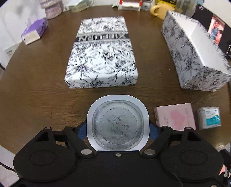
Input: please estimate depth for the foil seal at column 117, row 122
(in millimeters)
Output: 125 millimeters.
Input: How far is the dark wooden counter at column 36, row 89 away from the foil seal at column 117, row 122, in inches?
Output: approx 10.3 inches
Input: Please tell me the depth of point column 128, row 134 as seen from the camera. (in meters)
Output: I'd say 0.121 meters.
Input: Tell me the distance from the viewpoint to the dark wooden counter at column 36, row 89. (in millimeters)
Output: Depth: 239 millimeters.
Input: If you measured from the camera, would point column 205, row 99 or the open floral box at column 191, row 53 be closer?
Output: The open floral box at column 191, row 53 is nearer.
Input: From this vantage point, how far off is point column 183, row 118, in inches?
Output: That's 7.9 inches.
